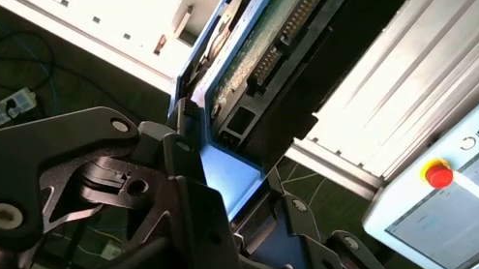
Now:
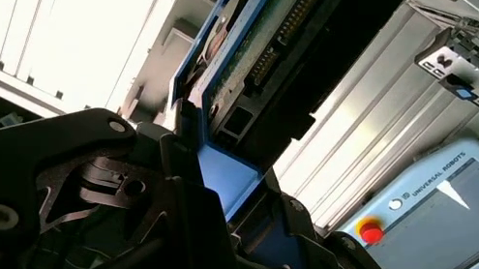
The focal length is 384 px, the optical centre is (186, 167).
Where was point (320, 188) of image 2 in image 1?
[379, 130]
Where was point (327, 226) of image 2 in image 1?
[384, 175]
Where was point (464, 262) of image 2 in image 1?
out of view
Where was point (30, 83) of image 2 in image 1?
[64, 5]
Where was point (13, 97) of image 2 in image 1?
[45, 21]
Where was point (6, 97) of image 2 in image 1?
[37, 22]
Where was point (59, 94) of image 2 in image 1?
[96, 19]
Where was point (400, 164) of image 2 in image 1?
[474, 97]
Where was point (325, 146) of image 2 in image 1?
[389, 80]
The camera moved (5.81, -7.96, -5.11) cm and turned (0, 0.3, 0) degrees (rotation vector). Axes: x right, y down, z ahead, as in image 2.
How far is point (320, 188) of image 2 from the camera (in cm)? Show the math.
In image 1: (379, 130)
Lens distortion: small
Without the rotation = (379, 130) rotated by (0, -0.3, 0) degrees = (376, 130)
Parallax in y = 130 - 188 = -58 px
Pixels from centre = 130 - 167 = -37 px
Depth = (focal length * move down - pixels from centre * move ahead) / parallax = (384 * (-7.96) - (-37) * (-5.11)) / (-58) = (-3056.64 - 189.07) / (-58) = -3245.71 / (-58) = 56.0 cm
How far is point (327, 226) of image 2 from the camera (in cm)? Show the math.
In image 1: (384, 175)
Lens distortion: small
Without the rotation = (384, 175) rotated by (0, -0.3, 0) degrees = (381, 175)
Parallax in x = 381 - 327 = 54 px
Pixels from centre = 381 - 186 = 195 px
Depth = (focal length * move right - pixels from centre * move ahead) / parallax = (384 * 5.81 - 195 * (-5.11)) / 54 = (2231.04 - (-996.45)) / 54 = 3227.49 / 54 = 59.8 cm
